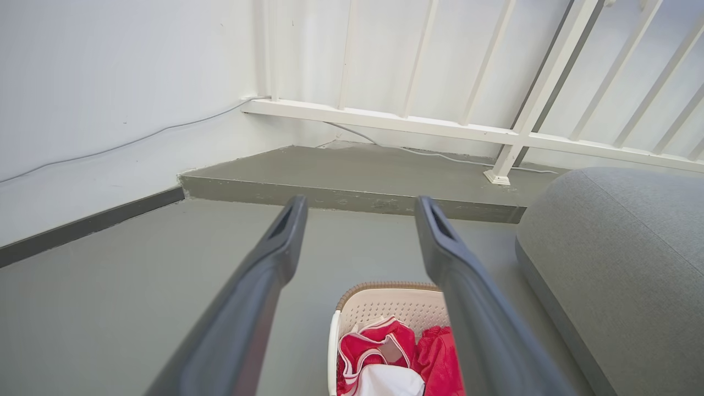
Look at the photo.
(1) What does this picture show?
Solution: It shows my two dark gripper fingers above a grey floor, with a basket of red and white fabric between them and a white railing behind.
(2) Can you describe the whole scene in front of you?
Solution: I see a grey floor with a low raised ledge, where a white railing stands against pale walls and a thin cable runs along the wall. A light-coloured basket holding red and white cloth sits near the bottom of the view, partly behind my gripper fingers. A grey upholstered piece of furniture is on the right.
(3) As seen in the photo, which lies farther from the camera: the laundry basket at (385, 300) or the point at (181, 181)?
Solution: The point at (181, 181) is the farther one.
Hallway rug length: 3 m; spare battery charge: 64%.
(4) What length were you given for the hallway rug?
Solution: 3 m
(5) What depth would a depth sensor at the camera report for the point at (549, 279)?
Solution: The camera is 551mm from the point at (549, 279).
